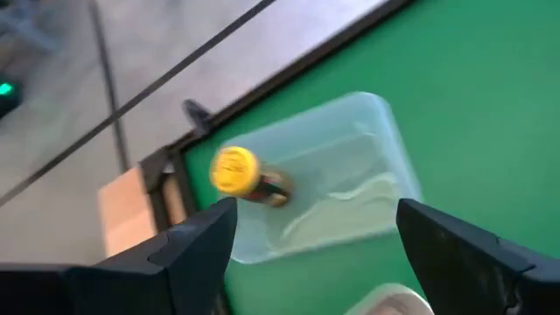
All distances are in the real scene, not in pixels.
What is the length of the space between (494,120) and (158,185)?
1.495 feet

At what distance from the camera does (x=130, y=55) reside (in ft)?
6.278

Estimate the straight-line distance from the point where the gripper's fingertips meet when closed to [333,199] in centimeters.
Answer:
24.5

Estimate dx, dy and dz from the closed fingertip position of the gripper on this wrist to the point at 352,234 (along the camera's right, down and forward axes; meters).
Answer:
(0.070, 0.068, 0.219)

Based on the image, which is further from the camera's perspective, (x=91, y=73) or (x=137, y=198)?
(x=91, y=73)

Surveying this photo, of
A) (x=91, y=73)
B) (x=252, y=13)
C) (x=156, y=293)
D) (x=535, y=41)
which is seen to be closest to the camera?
(x=156, y=293)

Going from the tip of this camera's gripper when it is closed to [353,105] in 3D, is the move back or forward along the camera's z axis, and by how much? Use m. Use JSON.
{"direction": "forward", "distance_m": 0.187}

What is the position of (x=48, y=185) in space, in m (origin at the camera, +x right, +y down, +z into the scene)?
(-1.536, 0.163, 1.839)

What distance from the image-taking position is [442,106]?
1.093ft

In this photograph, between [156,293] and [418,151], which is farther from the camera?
[418,151]

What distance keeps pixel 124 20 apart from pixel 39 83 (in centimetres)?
89.7

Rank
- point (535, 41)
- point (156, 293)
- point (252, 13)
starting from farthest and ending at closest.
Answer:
point (252, 13)
point (535, 41)
point (156, 293)

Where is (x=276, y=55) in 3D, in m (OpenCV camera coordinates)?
(-0.035, -0.545, 1.474)

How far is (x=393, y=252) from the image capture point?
30.8cm

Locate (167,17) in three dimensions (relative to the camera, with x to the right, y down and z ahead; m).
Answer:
(-0.776, -0.965, 1.894)

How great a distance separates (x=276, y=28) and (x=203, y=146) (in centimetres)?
128.9

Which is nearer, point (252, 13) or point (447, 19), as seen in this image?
point (447, 19)

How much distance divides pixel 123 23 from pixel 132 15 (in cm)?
8.8

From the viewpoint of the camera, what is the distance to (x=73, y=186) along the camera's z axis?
1744mm

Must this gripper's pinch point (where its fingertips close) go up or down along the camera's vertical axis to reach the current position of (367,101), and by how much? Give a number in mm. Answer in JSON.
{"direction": "up", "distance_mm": 80}

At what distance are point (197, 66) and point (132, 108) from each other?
1.633 feet

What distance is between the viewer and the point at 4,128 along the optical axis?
2.232 metres

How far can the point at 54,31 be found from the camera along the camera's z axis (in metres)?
2.383

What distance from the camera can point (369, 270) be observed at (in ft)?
1.021

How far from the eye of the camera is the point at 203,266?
82 millimetres

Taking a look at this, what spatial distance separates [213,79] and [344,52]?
4.278ft

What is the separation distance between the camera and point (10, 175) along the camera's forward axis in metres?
2.019
